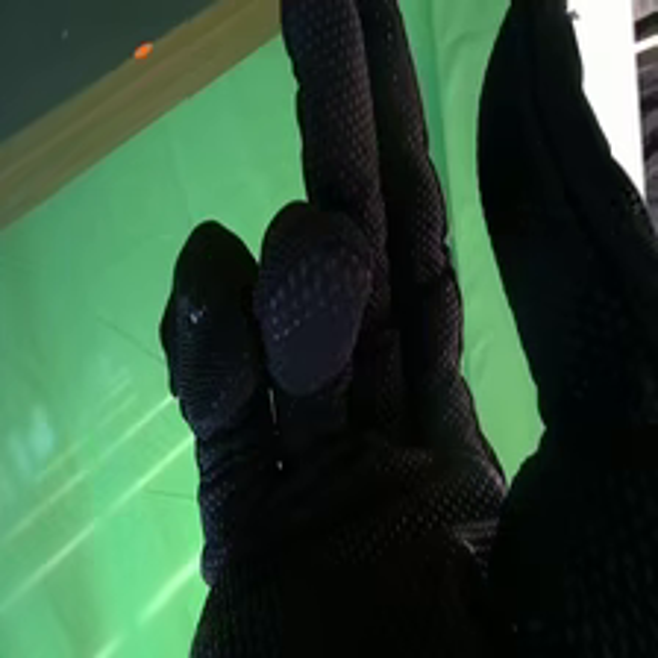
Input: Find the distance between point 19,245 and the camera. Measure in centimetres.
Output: I'd say 65.5 cm.
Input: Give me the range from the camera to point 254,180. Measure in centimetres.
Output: 78.6 cm, roughly.
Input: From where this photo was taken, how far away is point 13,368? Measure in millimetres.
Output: Estimated at 672 mm.
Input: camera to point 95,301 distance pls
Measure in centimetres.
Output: The camera is 70.9 cm from point 95,301.
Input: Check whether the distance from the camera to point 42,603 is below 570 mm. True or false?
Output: false
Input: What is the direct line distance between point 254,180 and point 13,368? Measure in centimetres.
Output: I get 53.7 cm.
